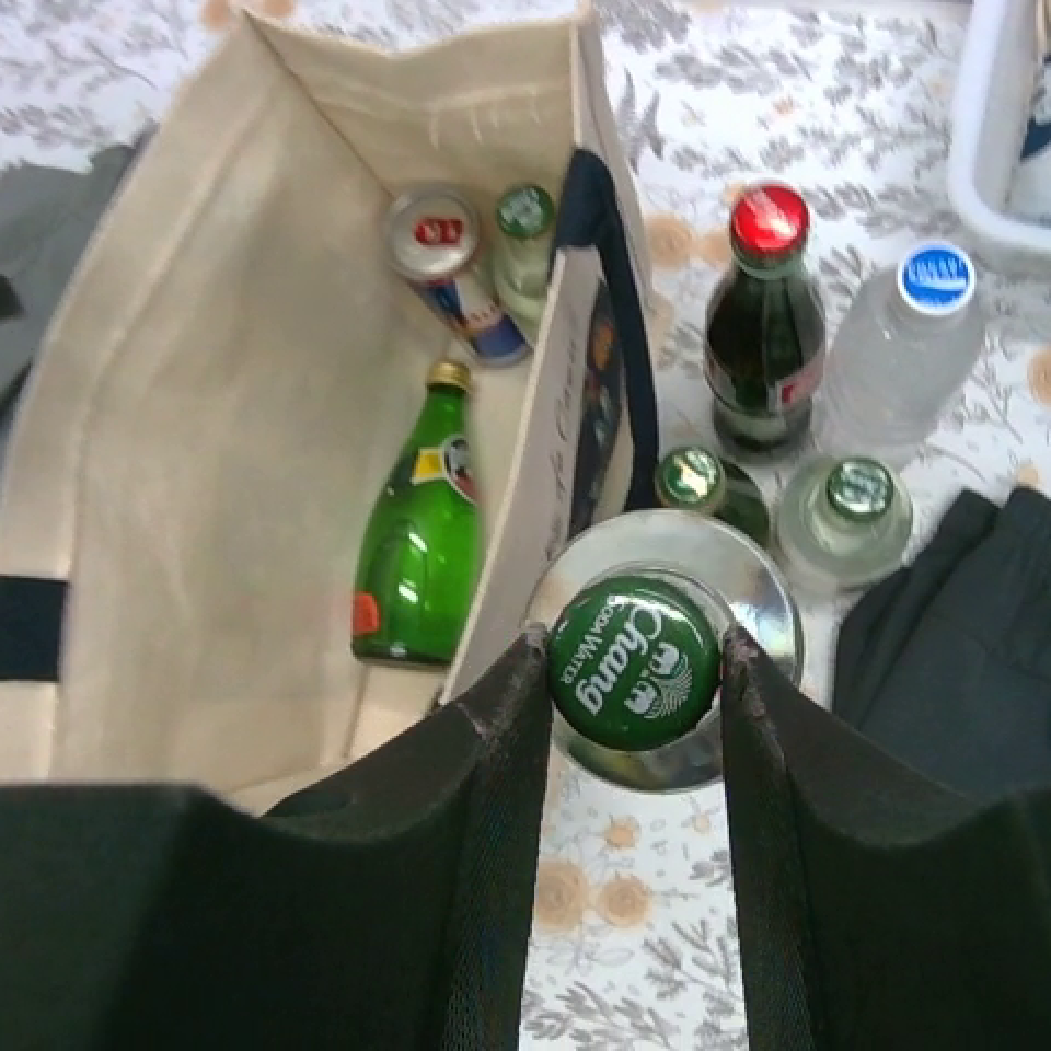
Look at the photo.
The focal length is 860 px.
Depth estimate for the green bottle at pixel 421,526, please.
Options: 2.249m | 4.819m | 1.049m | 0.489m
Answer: 0.489m
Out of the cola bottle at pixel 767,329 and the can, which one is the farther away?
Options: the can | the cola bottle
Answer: the can
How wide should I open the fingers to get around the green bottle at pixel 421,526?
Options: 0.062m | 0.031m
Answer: 0.062m
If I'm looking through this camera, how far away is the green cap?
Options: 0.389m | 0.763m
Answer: 0.389m
